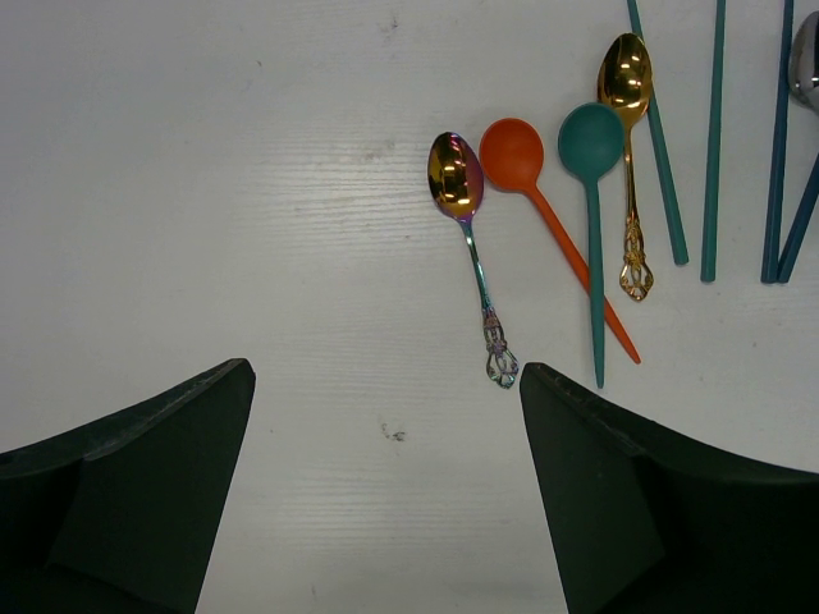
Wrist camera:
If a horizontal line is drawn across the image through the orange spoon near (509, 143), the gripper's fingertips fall below it.
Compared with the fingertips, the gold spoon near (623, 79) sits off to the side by 138 mm right.
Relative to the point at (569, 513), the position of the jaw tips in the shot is higher.
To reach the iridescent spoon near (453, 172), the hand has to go right.
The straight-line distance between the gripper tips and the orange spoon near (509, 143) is 213 mm.
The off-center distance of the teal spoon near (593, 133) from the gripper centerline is 121 mm right.
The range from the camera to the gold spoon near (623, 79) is 302 mm.
